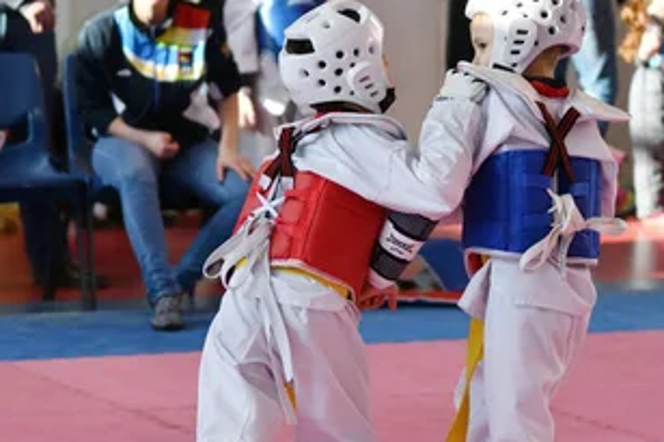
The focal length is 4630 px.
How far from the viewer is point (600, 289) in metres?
19.4

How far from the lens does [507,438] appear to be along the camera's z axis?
9.55m

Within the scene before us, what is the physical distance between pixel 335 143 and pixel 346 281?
292 millimetres

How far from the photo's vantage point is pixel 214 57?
18.1 meters

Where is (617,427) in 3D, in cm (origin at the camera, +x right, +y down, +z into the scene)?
(85, 62, 1387)

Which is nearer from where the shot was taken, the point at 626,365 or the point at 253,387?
the point at 253,387

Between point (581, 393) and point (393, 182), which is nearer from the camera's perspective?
point (393, 182)

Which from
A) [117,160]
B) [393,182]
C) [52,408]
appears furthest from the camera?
[117,160]

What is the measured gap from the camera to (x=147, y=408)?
46.8ft

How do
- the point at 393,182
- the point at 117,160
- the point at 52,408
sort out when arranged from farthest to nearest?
1. the point at 117,160
2. the point at 52,408
3. the point at 393,182

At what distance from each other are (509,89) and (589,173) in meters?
0.31

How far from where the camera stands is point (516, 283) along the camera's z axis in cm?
960

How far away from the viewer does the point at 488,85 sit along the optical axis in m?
9.70

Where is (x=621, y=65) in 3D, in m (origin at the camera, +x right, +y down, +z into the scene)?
(1.70, -0.91, 27.19)

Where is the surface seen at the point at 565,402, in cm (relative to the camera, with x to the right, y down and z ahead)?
(74, 57, 1465)

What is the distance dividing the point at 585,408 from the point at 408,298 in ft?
13.6

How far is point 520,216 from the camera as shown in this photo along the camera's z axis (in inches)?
378

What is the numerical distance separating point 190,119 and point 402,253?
348 inches

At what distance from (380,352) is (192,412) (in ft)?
7.92

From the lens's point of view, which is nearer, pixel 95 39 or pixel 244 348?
pixel 244 348

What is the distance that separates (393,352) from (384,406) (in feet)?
6.48

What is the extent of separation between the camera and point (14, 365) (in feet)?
51.4

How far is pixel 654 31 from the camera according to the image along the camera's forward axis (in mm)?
23936
